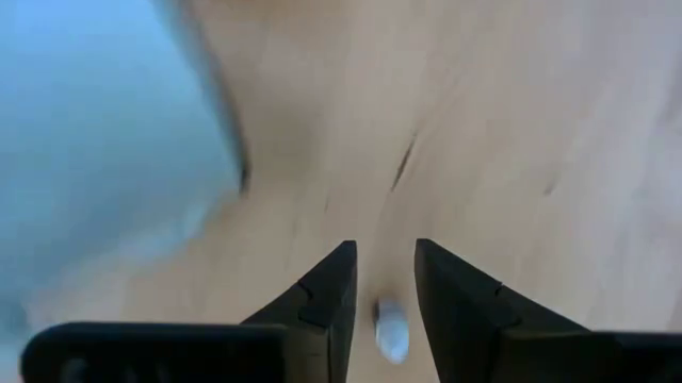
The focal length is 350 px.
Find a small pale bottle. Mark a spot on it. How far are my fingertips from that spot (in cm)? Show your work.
Where the fingertips would meet: at (376, 254), depth ≈ 11.0 cm
Small pale bottle: at (391, 327), depth ≈ 21.9 cm
Ahead = object depth − fingertip depth = 21.9 − 11.0 = 10.9 cm
Right of the fingertips ≈ 2.0 cm
Down from the fingertips ≈ 6.5 cm
Distance = √(ahead² + right² + down²) = √(10.9² + 2.0² + 6.5²) = 12.8 cm
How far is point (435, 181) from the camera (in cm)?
22.4
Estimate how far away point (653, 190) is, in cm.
22.9
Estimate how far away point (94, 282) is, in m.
0.215
